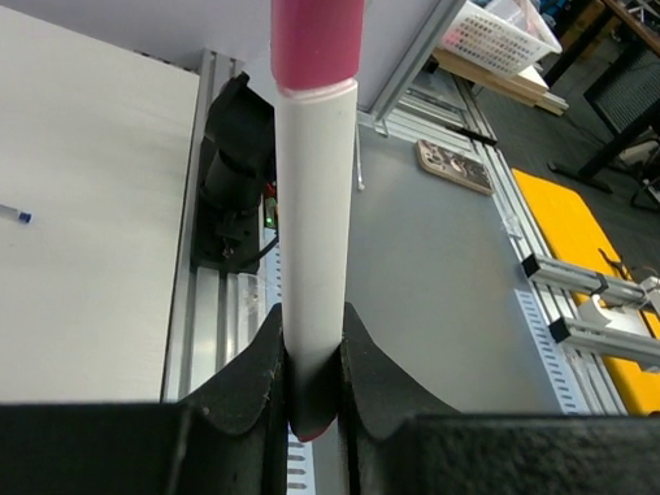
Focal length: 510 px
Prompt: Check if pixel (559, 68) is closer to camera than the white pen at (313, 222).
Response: no

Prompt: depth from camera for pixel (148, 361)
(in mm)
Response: 419 millimeters

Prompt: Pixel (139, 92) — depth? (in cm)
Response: 63 centimeters

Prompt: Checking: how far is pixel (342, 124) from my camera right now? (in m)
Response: 0.08 meters

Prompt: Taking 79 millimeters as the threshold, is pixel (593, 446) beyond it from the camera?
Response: no

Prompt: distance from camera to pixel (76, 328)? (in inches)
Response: 16 inches

